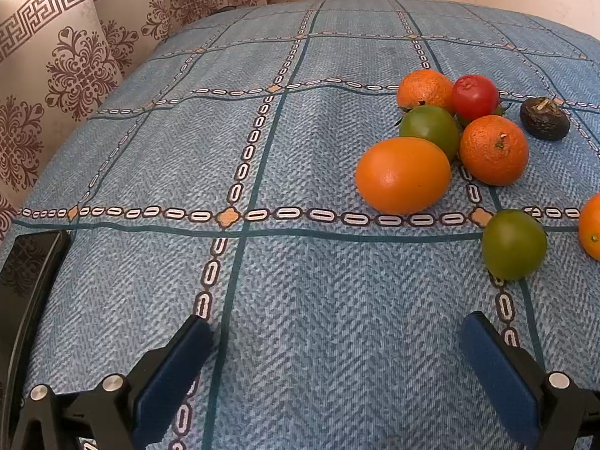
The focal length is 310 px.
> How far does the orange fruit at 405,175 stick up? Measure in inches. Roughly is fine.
1
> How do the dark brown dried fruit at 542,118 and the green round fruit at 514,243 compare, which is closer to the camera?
green round fruit
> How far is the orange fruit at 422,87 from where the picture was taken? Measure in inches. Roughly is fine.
6
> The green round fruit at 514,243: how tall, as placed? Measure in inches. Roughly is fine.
1
